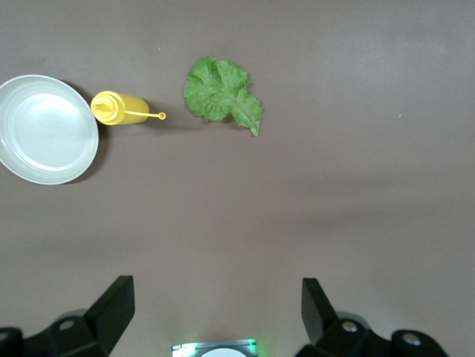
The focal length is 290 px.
the lettuce in-plane end effector correction	3 cm to the left; 17 cm up
alignment offset from the gripper's centerline to the yellow bottle	16 cm to the left; 13 cm up
